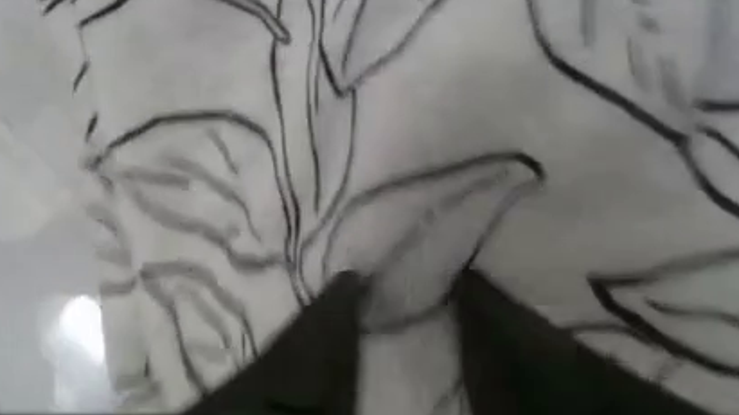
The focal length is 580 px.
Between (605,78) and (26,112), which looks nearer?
(605,78)

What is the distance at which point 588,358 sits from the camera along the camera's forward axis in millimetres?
80

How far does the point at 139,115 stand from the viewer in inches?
6.02

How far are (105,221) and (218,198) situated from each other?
1.53 inches

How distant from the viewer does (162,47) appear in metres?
0.147

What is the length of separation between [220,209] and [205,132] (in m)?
0.020

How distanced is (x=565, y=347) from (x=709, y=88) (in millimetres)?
64

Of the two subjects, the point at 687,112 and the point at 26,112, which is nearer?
the point at 687,112

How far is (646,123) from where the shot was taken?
0.391 ft

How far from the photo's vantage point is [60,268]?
17.6cm

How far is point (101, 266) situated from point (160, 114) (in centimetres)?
5.2

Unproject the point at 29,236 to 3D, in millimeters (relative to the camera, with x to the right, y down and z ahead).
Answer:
(-106, 9, 177)

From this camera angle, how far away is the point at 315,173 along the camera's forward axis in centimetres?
14.1

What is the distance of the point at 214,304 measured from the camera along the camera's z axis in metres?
0.155

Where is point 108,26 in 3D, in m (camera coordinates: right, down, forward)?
(-0.069, -0.048, 0.149)

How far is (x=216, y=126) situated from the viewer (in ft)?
0.483

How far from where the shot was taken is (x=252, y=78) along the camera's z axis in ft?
0.466

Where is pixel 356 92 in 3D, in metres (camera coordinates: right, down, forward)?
(-0.003, -0.026, 0.132)

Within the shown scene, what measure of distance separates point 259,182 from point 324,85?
30 millimetres

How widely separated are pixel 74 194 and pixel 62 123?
0.021 metres

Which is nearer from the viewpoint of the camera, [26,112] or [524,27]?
[524,27]
